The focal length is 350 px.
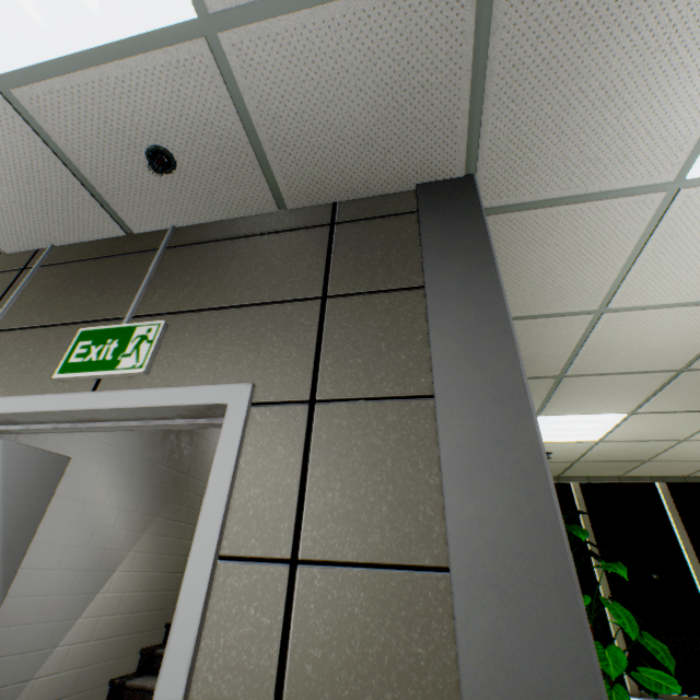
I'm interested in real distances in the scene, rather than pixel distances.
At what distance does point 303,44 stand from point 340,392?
134 centimetres

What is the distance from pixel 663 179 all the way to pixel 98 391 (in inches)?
111

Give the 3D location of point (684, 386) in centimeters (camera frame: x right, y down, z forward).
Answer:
(327, 36, 343)

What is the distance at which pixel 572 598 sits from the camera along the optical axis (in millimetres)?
818

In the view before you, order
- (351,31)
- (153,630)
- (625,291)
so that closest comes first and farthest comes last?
1. (351,31)
2. (625,291)
3. (153,630)

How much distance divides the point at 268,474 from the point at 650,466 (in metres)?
6.98

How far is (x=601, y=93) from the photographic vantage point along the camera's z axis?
1.43 meters

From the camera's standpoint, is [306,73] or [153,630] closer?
[306,73]

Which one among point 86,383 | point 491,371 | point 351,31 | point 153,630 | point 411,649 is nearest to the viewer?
point 411,649

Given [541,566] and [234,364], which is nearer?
[541,566]

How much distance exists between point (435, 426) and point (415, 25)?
144cm

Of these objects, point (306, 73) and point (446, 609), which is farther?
point (306, 73)

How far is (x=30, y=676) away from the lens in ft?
8.23

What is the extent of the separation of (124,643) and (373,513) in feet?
12.7

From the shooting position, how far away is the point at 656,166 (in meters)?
1.67

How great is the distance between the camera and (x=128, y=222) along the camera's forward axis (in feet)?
6.86

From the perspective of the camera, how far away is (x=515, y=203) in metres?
1.88

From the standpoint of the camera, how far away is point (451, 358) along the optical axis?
4.00ft

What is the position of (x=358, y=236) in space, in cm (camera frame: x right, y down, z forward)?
(4, -55, 172)

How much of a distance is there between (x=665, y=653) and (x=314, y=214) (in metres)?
6.47

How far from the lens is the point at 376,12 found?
126 centimetres

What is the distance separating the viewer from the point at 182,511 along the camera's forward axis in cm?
416

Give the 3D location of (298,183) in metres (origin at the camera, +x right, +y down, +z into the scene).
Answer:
(-0.27, -0.87, 1.83)
